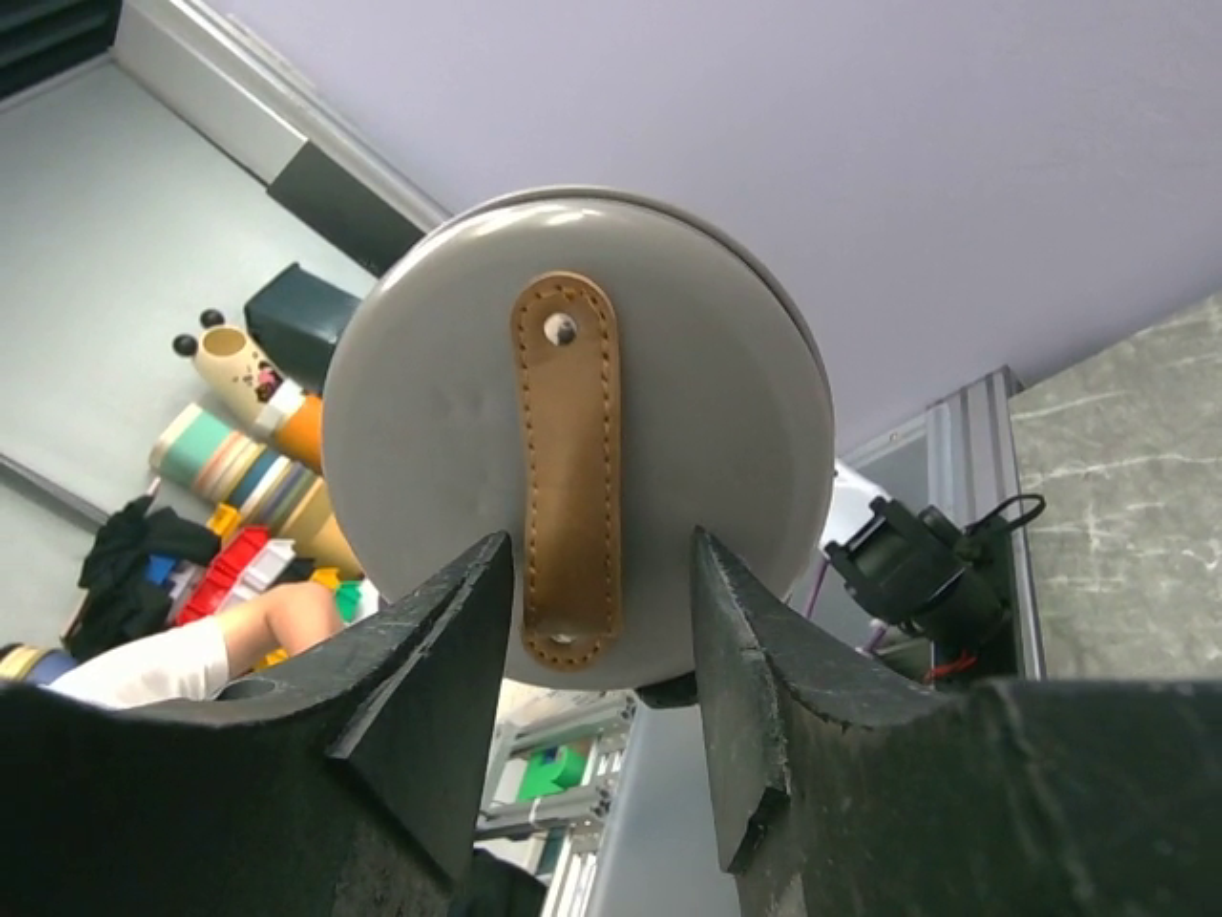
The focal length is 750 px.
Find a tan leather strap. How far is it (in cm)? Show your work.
Pixel: (569, 469)
Edge pixels: (528, 473), (619, 469)
Size in pixels = sqrt((619 - 528)^2 + (473 - 469)^2) = 91 px
Actual size ≈ 1.7 cm
Depth = focal length * actual size / size in pixels = 750 * 1.7 / 91 = 14.0 cm
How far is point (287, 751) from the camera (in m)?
0.054
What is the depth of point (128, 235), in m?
2.613
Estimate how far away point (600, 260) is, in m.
0.132
